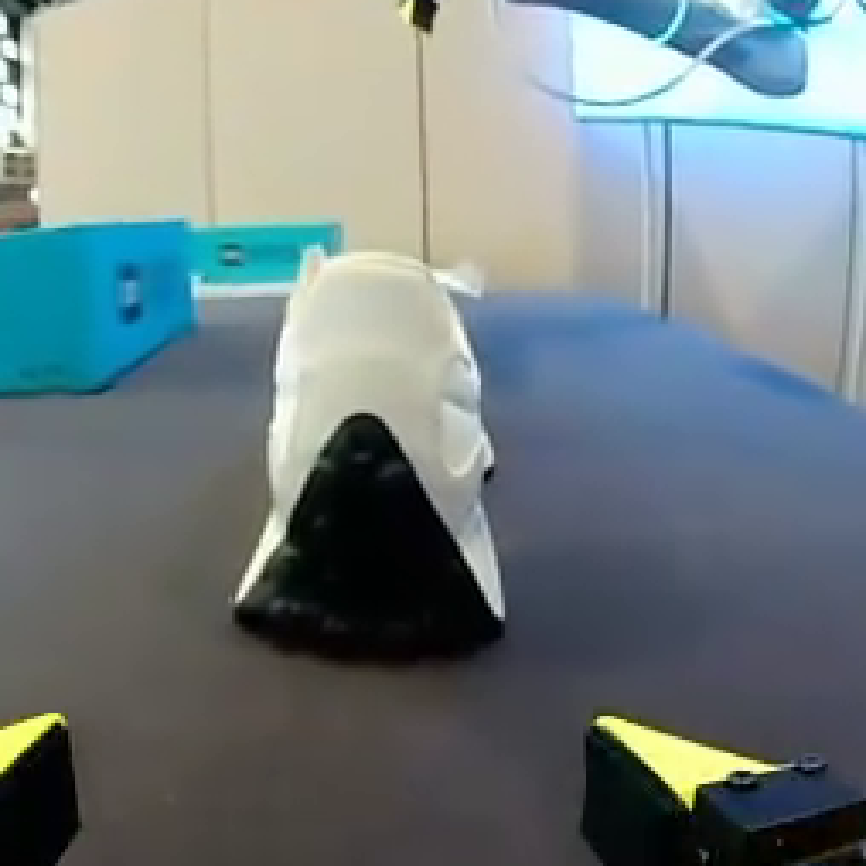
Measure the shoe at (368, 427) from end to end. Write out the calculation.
Physical size ≈ 12.3 cm
Opposite edges: (368, 254), (368, 652)
Size in pixels = 652 - 254 = 398 px
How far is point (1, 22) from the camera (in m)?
6.601
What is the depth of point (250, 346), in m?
0.753
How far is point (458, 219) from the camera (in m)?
2.315
